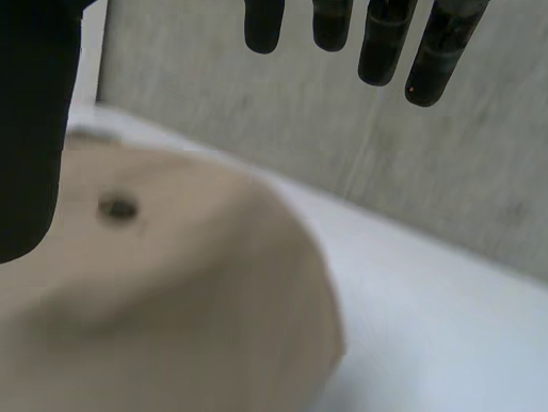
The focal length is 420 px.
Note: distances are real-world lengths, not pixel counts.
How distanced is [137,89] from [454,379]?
73.2cm

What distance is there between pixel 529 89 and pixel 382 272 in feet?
0.909

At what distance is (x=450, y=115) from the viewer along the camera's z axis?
0.545m

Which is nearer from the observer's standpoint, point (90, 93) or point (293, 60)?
point (293, 60)

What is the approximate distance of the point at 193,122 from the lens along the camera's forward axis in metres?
0.754

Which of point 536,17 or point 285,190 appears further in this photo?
point 285,190

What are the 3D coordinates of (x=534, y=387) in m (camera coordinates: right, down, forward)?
(0.197, 0.137, 0.330)

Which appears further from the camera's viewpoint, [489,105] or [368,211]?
[368,211]

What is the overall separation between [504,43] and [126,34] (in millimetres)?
653

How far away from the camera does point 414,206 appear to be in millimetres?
586

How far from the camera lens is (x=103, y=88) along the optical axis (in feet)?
2.819

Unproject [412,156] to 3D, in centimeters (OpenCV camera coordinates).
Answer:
(18.6, -6.7, 57.7)

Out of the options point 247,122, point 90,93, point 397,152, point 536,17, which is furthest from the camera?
point 90,93

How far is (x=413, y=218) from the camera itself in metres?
0.590

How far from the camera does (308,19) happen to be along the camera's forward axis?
2.009 ft

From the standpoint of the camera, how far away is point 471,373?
1.094 ft

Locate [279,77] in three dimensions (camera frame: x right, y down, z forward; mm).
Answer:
(9, -201, 654)

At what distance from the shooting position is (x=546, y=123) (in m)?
0.497

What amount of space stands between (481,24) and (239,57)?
13.84 inches

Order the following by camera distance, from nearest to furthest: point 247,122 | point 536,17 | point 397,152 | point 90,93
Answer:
point 536,17 → point 397,152 → point 247,122 → point 90,93

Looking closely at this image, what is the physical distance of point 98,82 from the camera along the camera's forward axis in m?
0.853

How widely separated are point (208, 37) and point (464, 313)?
57.0 centimetres

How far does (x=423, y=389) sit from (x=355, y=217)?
0.305 metres
